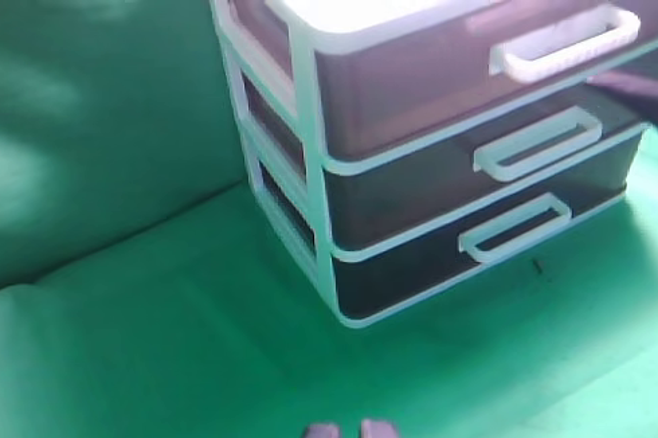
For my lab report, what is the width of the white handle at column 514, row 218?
0.04 m
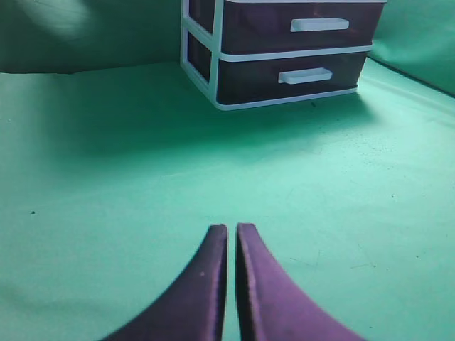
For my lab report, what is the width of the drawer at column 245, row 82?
0.08 m
